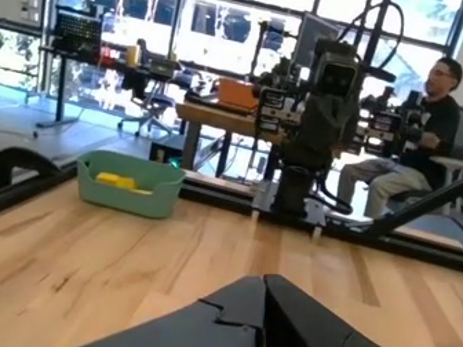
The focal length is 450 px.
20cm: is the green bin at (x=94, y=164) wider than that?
No
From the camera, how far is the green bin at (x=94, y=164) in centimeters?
71.2
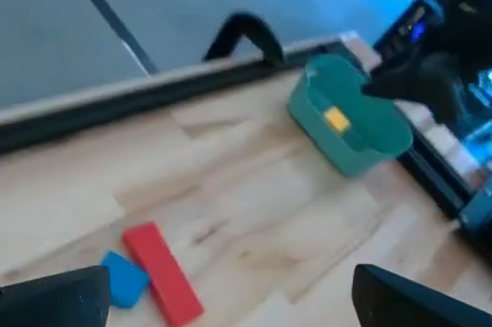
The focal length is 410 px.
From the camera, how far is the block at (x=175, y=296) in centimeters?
33.2
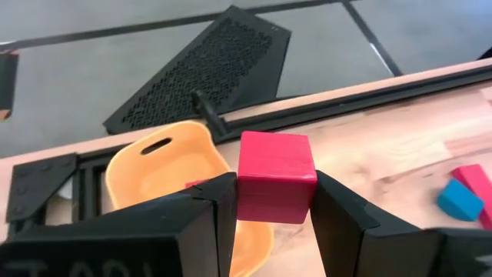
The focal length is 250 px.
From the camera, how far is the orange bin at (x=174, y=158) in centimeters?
28.5
